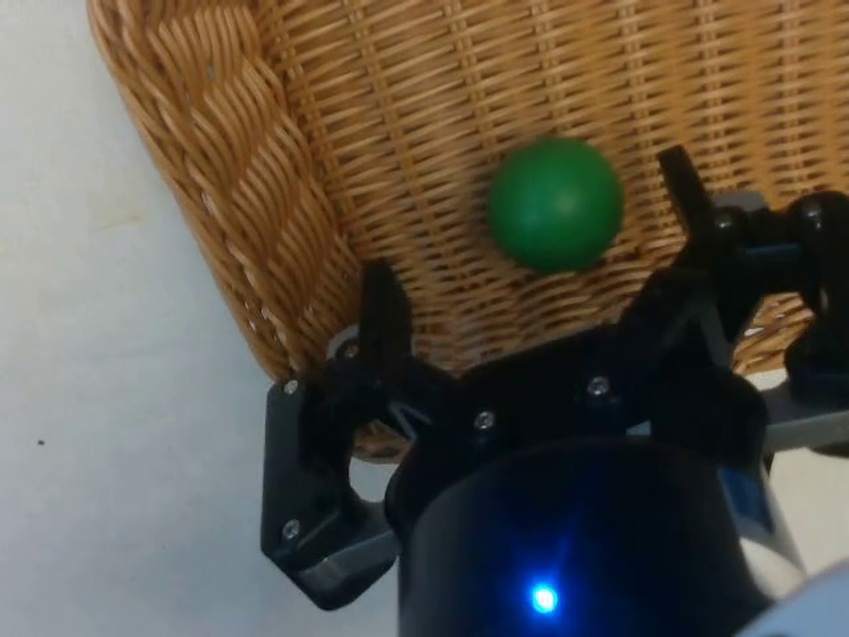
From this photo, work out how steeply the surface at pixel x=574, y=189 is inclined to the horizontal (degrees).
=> 26
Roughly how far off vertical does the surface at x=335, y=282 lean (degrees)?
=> 26
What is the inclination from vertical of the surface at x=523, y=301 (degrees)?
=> 65
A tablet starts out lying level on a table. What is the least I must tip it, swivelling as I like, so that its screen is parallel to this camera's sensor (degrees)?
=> 29
